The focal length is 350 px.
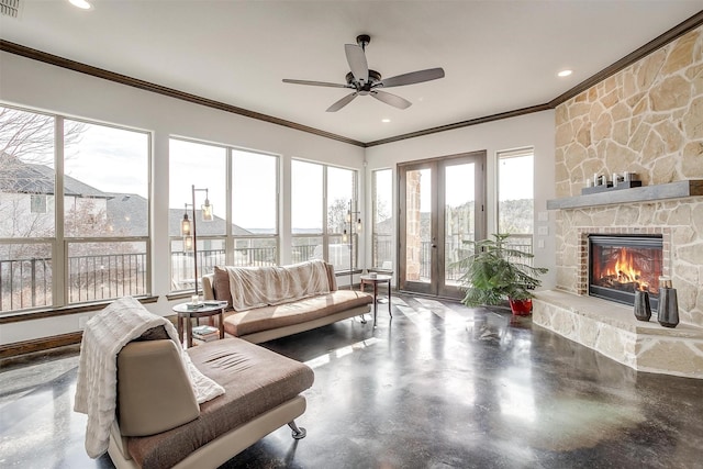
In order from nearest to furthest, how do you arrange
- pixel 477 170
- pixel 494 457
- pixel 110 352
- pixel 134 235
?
pixel 110 352 < pixel 494 457 < pixel 134 235 < pixel 477 170

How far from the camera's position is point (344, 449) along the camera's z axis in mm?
2090

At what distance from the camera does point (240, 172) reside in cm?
552

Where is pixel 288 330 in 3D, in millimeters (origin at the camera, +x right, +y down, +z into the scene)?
(-703, 1064, 3887)

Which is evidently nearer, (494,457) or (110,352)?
(110,352)

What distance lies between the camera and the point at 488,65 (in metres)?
3.86

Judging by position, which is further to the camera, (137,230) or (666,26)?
(137,230)

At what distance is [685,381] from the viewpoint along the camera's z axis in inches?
117

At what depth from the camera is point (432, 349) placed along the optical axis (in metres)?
3.76

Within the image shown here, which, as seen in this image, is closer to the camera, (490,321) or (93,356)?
(93,356)

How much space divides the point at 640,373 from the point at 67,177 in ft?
20.1

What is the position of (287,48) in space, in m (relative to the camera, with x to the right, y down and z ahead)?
(-0.64, -1.85, 3.49)

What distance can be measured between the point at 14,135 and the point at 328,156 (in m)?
4.41

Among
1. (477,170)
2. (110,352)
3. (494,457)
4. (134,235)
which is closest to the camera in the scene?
(110,352)

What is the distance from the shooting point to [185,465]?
1597 millimetres

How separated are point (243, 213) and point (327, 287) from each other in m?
1.82

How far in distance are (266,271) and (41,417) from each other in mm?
2407

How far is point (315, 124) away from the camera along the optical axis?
241 inches

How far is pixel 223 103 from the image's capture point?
16.7ft

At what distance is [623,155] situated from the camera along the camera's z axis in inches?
157

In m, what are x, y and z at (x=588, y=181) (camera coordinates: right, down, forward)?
(3.02, -0.67, 4.46)

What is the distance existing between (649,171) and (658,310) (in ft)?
4.77

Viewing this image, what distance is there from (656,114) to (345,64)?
129 inches
